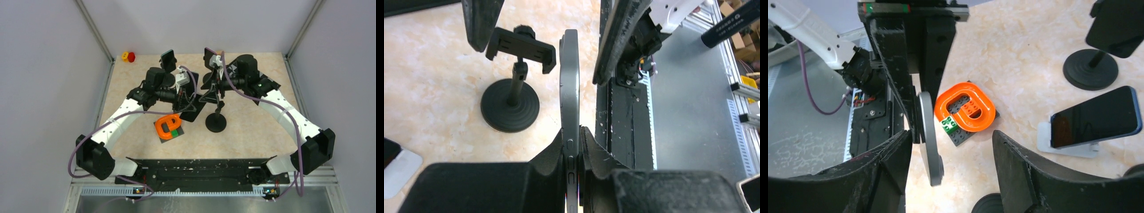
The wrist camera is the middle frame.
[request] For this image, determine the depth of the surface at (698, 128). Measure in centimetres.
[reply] 56.7 centimetres
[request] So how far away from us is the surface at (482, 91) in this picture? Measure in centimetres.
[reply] 37.8 centimetres
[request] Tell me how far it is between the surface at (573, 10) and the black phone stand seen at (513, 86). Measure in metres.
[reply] 0.364 metres
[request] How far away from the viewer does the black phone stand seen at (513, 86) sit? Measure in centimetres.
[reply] 30.2 centimetres
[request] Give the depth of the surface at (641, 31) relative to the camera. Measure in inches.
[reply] 17.3 inches
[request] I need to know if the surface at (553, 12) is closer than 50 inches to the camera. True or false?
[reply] true
